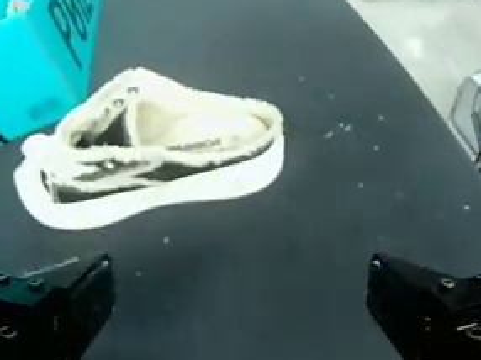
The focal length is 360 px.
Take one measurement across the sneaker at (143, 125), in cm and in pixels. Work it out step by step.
Real span ≈ 12.3 cm
Endpoints: (131, 69), (160, 206)
Span in the image = √((160 − 131)² + (206 − 69)²) = 140 px
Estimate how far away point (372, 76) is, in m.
0.38
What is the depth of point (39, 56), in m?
0.34
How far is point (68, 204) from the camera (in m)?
0.29
